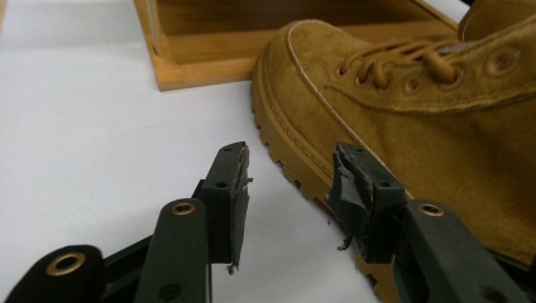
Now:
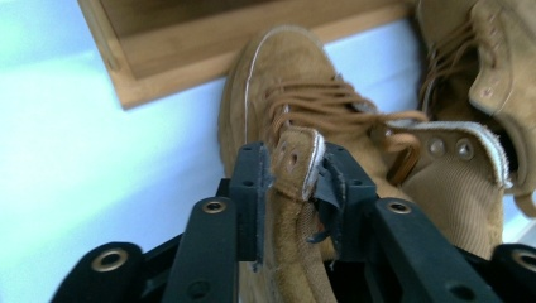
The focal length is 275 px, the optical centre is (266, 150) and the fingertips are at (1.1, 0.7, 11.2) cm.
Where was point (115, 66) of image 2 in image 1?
[160, 51]
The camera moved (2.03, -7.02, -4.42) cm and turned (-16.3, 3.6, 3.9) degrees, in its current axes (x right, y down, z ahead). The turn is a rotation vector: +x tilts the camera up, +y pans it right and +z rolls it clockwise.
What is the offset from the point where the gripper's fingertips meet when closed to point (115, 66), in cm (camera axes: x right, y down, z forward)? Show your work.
Match in image 1: (160, 51)
Lens distortion: small
Without the rotation = (160, 51) rotated by (16.3, -3.6, -3.9) degrees = (109, -45)
Parallax in y = -45 - 66 = -111 px
Pixels from centre = -45 - 150 = -195 px
Depth = (focal length * move down - pixels from centre * move ahead) / parallax = (275 * (-7.02) - (-195) * (-4.42)) / (-111) = (-1930.5 - 861.9) / (-111) = -2792.4 / (-111) = 25.2 cm
Right of the camera ~ -14.0 cm
Down from the camera ~ -7.8 cm
From the fingertips = (right, down, depth) - fingertips = (-14.0, -7.8, 25.2) - (1.1, 0.7, 11.2) = (-15.1, -8.5, 14.0) cm
Between the fingers? no
